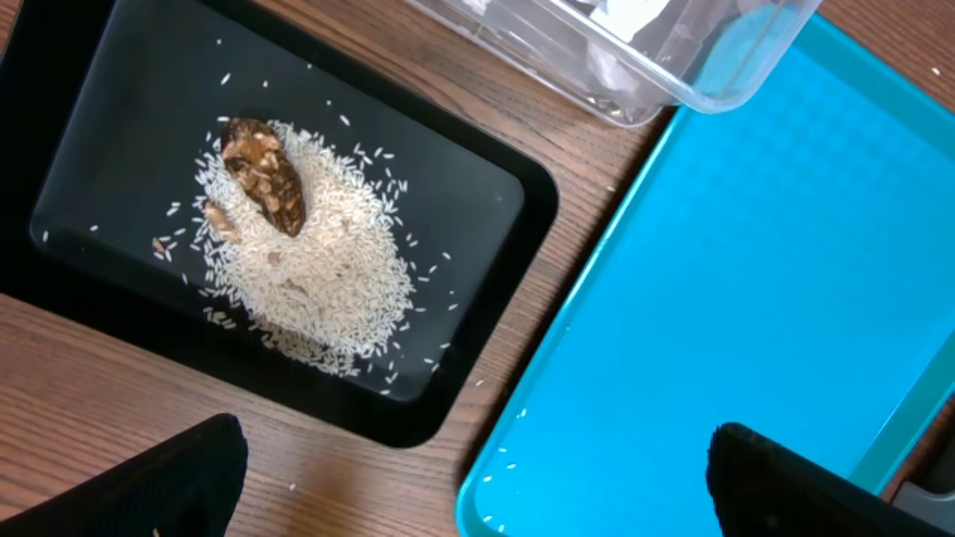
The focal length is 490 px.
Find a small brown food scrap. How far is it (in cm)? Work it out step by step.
Position in the image: (260, 169)
Opposite edges: (229, 120), (302, 222)
Size in pixels = √((302 − 229)² + (222 − 120)²) = 125 px
True size ≈ 6.7 cm
Depth = focal length × true size ÷ size in pixels = 490 × 6.7 ÷ 125 = 26.3 cm
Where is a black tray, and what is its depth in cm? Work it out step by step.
Position in the image: (114, 67)
Opposite edges: (187, 364), (316, 42)
Size in pixels = √((316 − 187)² + (364 − 42)²) = 347 px
True size ≈ 20.0 cm
Depth = focal length × true size ÷ size in pixels = 490 × 20.0 ÷ 347 = 28.2 cm
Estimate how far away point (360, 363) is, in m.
0.309
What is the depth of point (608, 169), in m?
0.306
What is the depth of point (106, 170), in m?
0.268
